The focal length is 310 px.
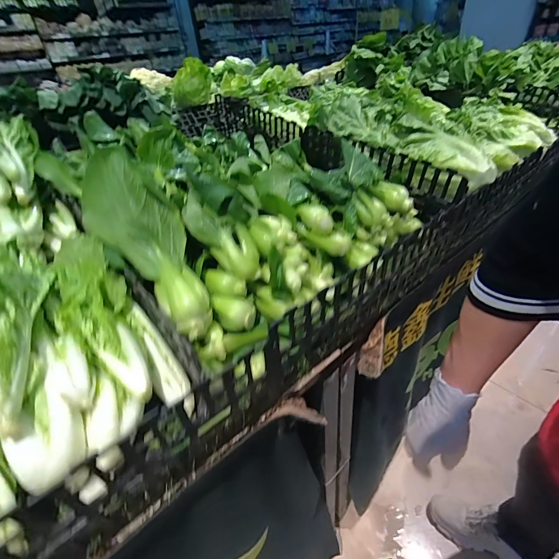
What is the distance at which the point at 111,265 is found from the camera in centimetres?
31.6

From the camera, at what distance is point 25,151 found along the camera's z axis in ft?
1.55

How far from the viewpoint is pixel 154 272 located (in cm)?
32.7

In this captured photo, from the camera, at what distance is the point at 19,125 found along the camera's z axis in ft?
1.54

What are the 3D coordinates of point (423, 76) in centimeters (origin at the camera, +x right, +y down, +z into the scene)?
(43.9, -62.0, 94.6)

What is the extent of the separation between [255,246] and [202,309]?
0.10m

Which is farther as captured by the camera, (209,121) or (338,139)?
(209,121)

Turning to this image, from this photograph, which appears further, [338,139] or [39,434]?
[338,139]

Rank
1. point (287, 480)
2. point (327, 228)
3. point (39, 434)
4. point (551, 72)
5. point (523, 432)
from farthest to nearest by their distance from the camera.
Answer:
point (551, 72), point (523, 432), point (287, 480), point (327, 228), point (39, 434)

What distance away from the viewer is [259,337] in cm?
34.1

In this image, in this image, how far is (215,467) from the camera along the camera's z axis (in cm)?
31.8

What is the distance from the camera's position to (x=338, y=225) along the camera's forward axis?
0.45m

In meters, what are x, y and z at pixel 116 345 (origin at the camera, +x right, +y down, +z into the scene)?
(-0.159, 0.064, 0.302)

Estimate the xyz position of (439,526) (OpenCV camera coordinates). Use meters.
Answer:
(0.414, 0.642, 0.804)

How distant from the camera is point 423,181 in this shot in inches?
20.74

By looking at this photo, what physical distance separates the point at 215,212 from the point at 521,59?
1.70 metres

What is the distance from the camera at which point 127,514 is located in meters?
0.26

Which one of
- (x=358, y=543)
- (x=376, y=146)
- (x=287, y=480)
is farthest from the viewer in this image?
(x=358, y=543)

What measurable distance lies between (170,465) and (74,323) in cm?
16.2

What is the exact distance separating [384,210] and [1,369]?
47.3cm

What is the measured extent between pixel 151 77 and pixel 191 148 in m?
1.72

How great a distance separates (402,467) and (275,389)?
820 millimetres

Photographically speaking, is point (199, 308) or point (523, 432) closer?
point (199, 308)
